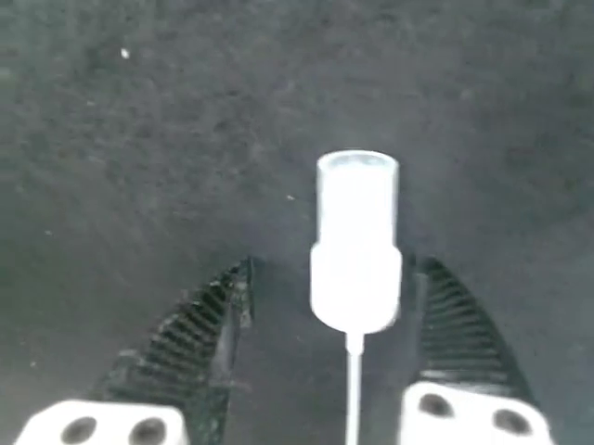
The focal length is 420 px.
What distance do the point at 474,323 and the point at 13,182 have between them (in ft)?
0.372

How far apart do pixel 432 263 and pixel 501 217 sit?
2.3 centimetres

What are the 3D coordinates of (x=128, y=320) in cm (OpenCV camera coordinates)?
(-4.8, 3.0, 12.5)

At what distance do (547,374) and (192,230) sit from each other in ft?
0.457

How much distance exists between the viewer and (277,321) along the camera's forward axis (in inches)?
5.16

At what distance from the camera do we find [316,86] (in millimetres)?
98

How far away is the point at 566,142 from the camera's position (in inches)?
4.38

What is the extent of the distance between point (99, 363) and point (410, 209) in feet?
0.347

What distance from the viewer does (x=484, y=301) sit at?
0.135 m

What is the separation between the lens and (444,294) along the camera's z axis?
0.107 m

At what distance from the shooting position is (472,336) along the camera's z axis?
93 millimetres

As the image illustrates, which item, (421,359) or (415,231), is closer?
(421,359)

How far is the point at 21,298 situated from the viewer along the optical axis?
0.118 m

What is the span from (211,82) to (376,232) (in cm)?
5.5

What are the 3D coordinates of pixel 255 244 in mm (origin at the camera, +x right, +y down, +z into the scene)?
(-10, 7, 117)

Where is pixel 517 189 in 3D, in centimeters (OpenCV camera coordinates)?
(6.2, -0.8, 11.7)

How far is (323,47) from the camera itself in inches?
3.69

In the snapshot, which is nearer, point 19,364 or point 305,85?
point 305,85

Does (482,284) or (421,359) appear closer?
(421,359)

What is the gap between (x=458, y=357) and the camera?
8.8 cm

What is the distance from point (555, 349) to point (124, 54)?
164 millimetres
